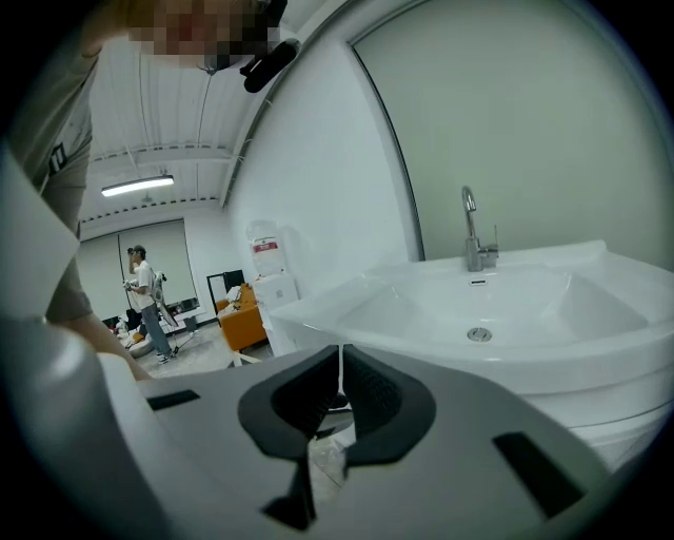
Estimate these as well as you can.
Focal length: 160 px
Q1. Is the spot at pixel x=378, y=265 farther from the camera than the spot at pixel x=216, y=261?
a: Yes b: No
A1. b

Q2. Camera distance of the spot at pixel x=214, y=251?
a: 3213mm b: 8303mm c: 1999mm d: 5165mm
A2. a

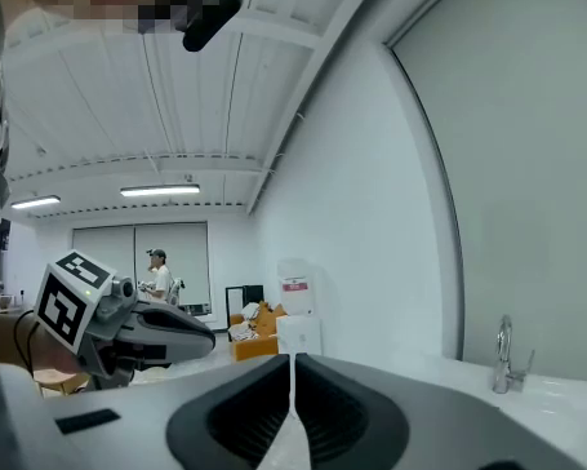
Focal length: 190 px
Q3. Is the spot at pixel x=270, y=185 farther from the camera than the spot at pixel x=178, y=119?
a: No b: Yes
A3. b

Q4. Camera distance of the spot at pixel x=116, y=218?
a: 1752mm b: 8027mm c: 3751mm
A4. c

